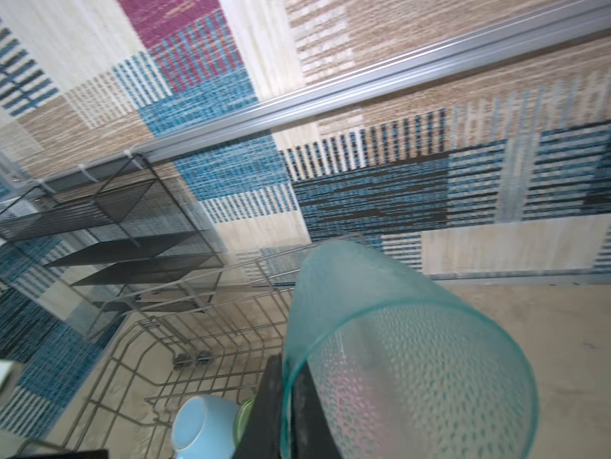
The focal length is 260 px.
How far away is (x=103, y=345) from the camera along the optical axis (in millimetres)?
720

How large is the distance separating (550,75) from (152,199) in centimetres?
67.5

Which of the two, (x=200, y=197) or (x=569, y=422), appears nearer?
(x=569, y=422)

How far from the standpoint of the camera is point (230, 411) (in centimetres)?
34.8

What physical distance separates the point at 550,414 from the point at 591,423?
0.118ft

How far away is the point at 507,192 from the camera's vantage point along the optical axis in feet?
1.38

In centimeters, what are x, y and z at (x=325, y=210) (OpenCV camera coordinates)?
(3.5, -3.4, 50.1)

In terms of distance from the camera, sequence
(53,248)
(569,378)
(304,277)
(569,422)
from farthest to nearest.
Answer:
(53,248) > (569,378) > (569,422) > (304,277)

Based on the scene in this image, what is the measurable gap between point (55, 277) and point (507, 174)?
0.99 metres

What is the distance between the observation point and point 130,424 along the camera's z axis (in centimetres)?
49.2

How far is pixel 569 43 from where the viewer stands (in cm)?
29.8

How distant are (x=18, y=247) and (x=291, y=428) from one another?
83.2 centimetres

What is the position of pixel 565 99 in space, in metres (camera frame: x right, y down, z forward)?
(0.310, -0.146, 0.333)

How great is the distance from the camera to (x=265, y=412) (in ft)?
0.22

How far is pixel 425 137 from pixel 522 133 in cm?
11.6

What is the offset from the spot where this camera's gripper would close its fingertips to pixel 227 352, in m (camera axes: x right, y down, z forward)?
(-0.163, 0.197, 0.452)

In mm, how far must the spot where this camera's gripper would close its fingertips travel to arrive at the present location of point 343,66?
351

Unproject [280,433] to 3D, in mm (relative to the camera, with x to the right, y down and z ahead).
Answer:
(-7, 52, 71)

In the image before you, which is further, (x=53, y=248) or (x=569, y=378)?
(x=53, y=248)

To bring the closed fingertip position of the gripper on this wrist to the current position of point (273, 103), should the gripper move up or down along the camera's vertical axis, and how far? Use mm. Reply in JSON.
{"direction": "up", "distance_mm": 209}

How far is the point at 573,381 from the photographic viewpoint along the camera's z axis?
37.3cm

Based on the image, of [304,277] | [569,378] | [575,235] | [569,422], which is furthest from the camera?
[575,235]

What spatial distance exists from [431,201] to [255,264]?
1.316 feet

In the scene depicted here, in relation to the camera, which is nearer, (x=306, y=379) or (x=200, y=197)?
(x=306, y=379)

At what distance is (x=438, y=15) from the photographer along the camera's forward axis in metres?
0.29

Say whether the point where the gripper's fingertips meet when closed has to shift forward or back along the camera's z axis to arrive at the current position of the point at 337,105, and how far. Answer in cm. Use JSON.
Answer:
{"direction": "forward", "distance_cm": 24.3}

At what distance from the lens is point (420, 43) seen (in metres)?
0.31
